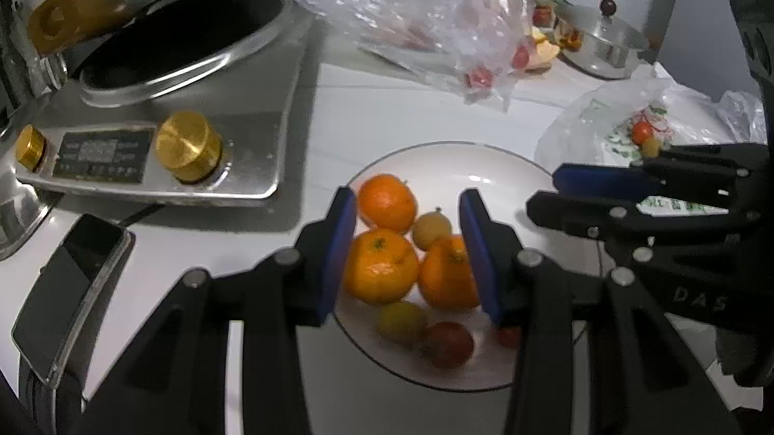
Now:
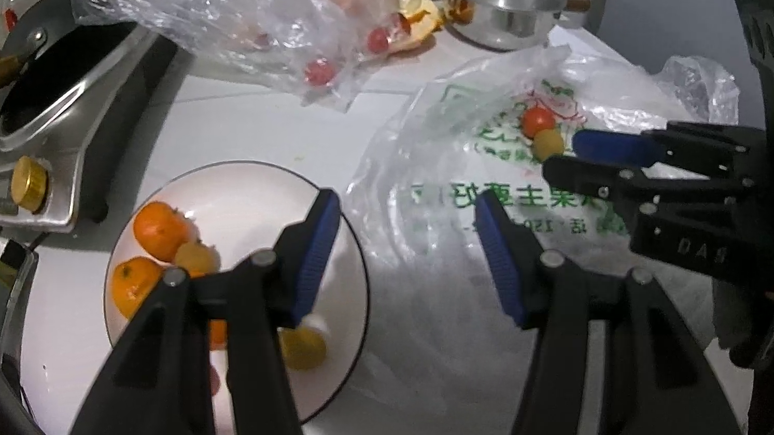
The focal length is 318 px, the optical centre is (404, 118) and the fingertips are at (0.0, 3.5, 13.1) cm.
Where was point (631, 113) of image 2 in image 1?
[699, 130]
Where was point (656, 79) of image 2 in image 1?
[717, 107]
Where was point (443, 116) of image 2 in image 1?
[591, 122]
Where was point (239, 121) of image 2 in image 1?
[408, 111]
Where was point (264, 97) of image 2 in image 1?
[424, 93]
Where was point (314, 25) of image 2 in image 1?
[481, 36]
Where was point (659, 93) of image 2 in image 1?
[719, 117]
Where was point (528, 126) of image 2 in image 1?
[637, 134]
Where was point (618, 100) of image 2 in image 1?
[693, 120]
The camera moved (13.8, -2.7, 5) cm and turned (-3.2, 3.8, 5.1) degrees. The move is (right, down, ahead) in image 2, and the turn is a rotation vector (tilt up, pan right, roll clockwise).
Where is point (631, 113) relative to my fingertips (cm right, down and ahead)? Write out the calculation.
Match in image 1: (699, 130)
Lens distortion: too large to triangulate
Estimated depth: about 23.0 cm
Right of the camera: about 20.1 cm
Down from the camera: about -0.5 cm
Offset = (right, down, depth) - fingertips = (20.1, -0.5, 23.0) - (0.0, 3.5, 13.1) = (20.1, -4.0, 9.9) cm
Between the fingers? no
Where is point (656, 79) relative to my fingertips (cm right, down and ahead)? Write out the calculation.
Match in image 1: (717, 107)
Lens distortion: too large to triangulate
Estimated depth: about 21.7 cm
Right of the camera: about 22.5 cm
Down from the camera: about -3.5 cm
Offset = (right, down, depth) - fingertips = (22.5, -3.5, 21.7) - (0.0, 3.5, 13.1) = (22.5, -7.0, 8.6) cm
Between the fingers? no
